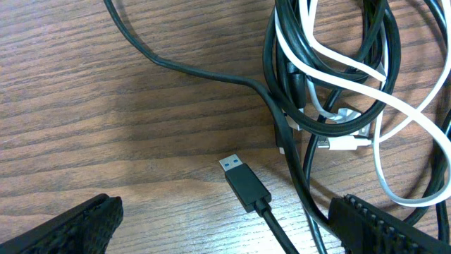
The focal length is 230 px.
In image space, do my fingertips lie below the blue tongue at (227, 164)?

yes

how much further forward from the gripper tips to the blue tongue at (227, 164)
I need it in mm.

45 millimetres

